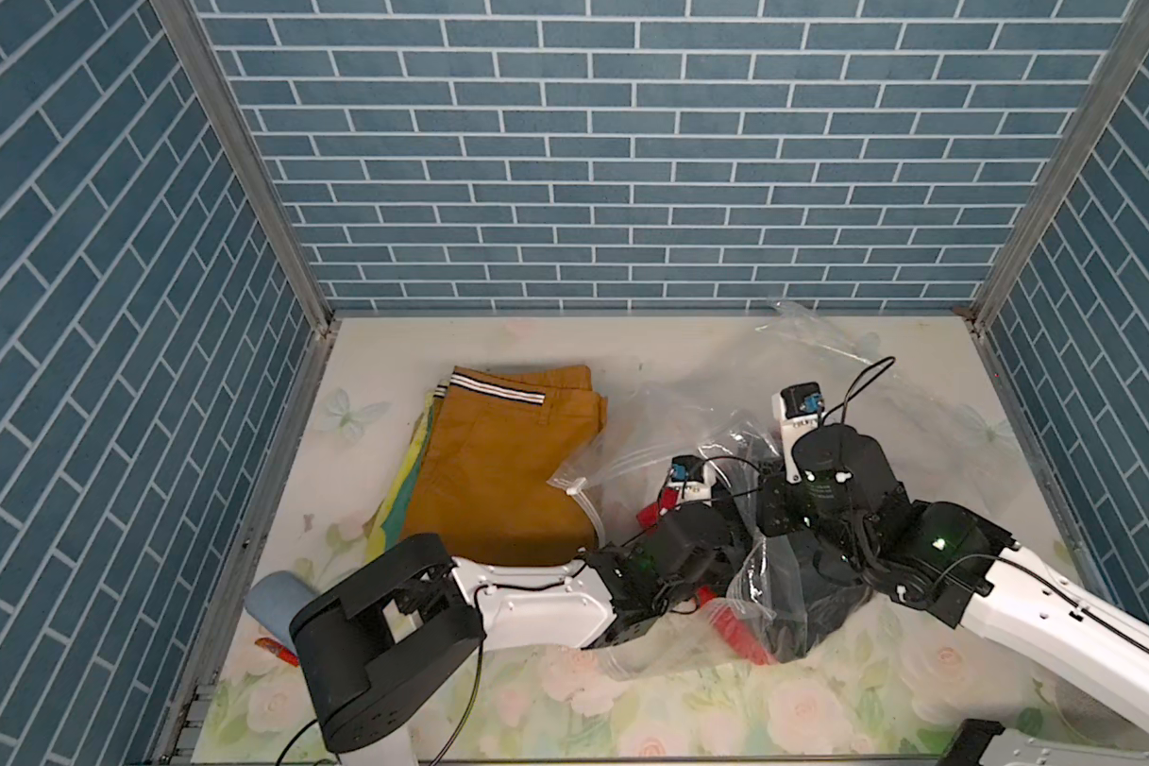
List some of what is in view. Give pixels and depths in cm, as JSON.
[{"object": "dark green garment", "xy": [392, 536], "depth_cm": 87.4}]
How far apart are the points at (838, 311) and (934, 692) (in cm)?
67.1
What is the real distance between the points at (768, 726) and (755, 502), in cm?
30.5
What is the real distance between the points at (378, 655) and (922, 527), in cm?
41.5
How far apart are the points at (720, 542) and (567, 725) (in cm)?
32.4
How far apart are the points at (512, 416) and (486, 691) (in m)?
0.342
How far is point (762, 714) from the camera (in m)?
0.818
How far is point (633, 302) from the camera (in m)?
1.263
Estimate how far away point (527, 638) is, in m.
0.556
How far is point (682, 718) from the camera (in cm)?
82.1
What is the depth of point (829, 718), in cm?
82.1
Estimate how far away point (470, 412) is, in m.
0.933
